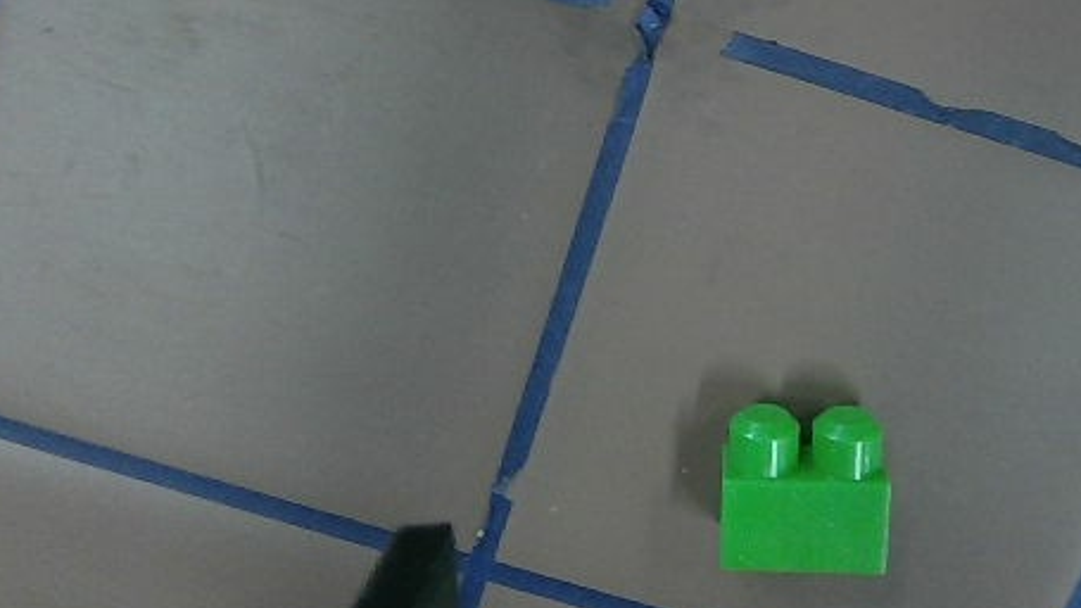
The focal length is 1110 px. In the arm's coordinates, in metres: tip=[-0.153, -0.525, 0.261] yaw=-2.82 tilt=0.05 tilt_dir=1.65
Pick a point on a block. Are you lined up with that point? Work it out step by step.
Block: at (804, 507)
Going straight down, the gripper lands at: (747, 188)
Offset right in the image ≈ 0.018 m
Offset up in the image ≈ -0.116 m
Image right, in the arm's axes = (cos(yaw), sin(yaw)) = (cos(-2.82), sin(-2.82)) = (-0.949, -0.316)
Image up, in the arm's axes = (-sin(yaw), cos(yaw)) = (0.316, -0.949)
Move = offset right × image right + offset up × image up = 0.018 × (-0.949, -0.316) + (-0.116) × (0.316, -0.949) = (-0.054, 0.104) m
Target = tip + move = (-0.153, -0.525) + (-0.054, 0.104) = (-0.207, -0.421) m
Length of the move = √((-0.054)² + 0.104²) = 0.117 m
Lined up (within 0.02 m)? 0.117 ≥ 0.02, so no
